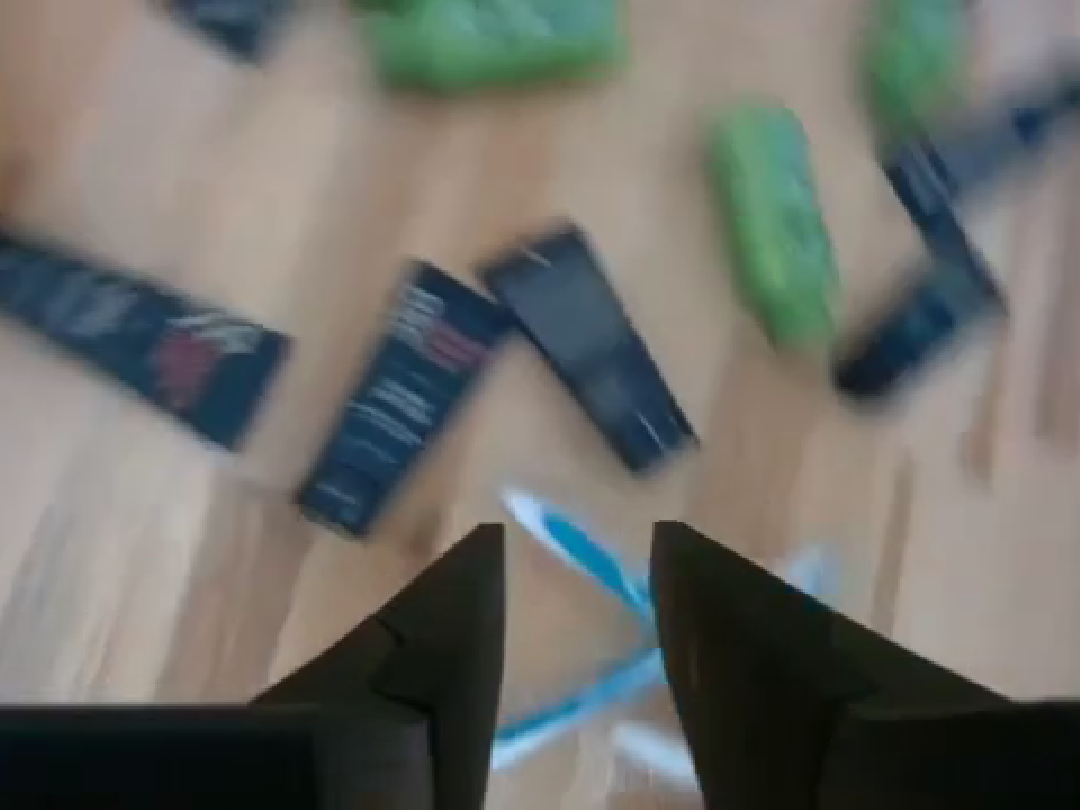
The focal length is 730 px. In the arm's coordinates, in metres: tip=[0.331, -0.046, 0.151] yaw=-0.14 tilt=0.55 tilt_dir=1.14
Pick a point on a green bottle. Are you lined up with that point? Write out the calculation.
Green bottle: at (781, 255)
Going straight down, the gripper lands at: (468, 540)
Error right in the picture ≈ 0.126 m
Error up in the picture ≈ 0.117 m
Picture right, in the arm's axes = (cos(yaw), sin(yaw)) = (cos(-0.14), sin(-0.14)) = (0.990, -0.140)
Picture up, in the arm's axes = (-sin(yaw), cos(yaw)) = (0.140, 0.990)
Move = error right * picture right + error up * picture up = 0.126 * (0.990, -0.140) + 0.117 * (0.140, 0.990) = (0.141, 0.098) m
Target = tip + move = (0.331, -0.046) + (0.141, 0.098) = (0.472, 0.052) m
Distance to move = sqrt(0.141^2 + 0.098^2) = 0.172 m
Lined up (within 0.02 m)? 0.172 >= 0.02, so no
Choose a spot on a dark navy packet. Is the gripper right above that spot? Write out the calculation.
Dark navy packet: at (547, 282)
Going straight down, the gripper lands at: (468, 540)
Error right in the picture ≈ 0.028 m
Error up in the picture ≈ 0.101 m
Picture right, in the arm's axes = (cos(yaw), sin(yaw)) = (cos(-0.14), sin(-0.14)) = (0.990, -0.140)
Picture up, in the arm's axes = (-sin(yaw), cos(yaw)) = (0.140, 0.990)
Move = error right * picture right + error up * picture up = 0.028 * (0.990, -0.140) + 0.101 * (0.140, 0.990) = (0.042, 0.096) m
Target = tip + move = (0.331, -0.046) + (0.042, 0.096) = (0.373, 0.050) m
Distance to move = sqrt(0.042^2 + 0.096^2) = 0.105 m
Lined up (within 0.02 m)? 0.105 >= 0.02, so no
